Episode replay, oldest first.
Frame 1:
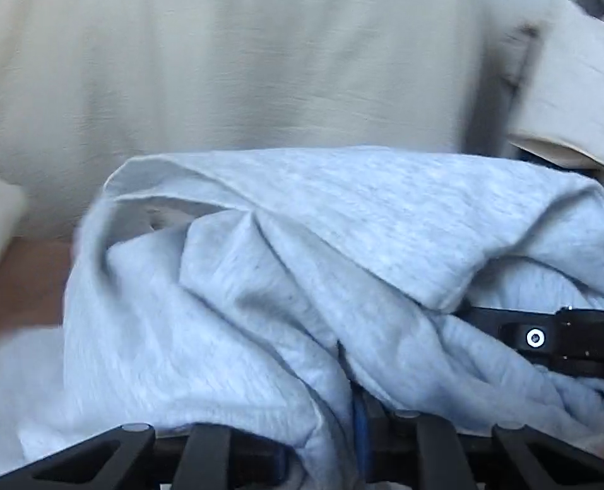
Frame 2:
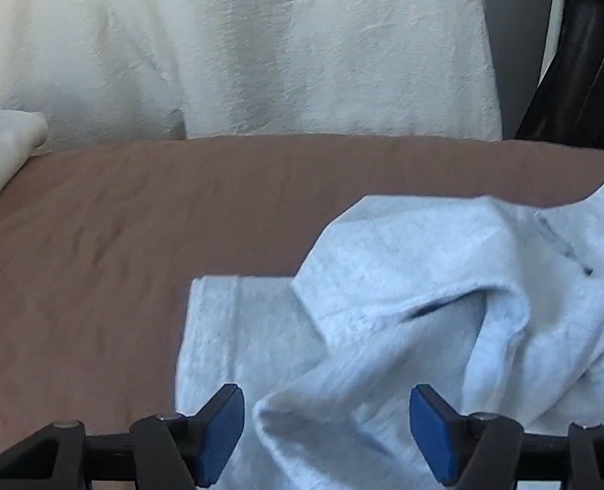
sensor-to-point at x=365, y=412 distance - 21 centimetres
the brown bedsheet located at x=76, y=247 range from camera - 36 centimetres
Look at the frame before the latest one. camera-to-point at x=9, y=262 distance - 37 centimetres
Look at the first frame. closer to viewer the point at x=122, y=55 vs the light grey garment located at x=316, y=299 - the light grey garment located at x=316, y=299
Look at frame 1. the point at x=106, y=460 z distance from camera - 8 centimetres
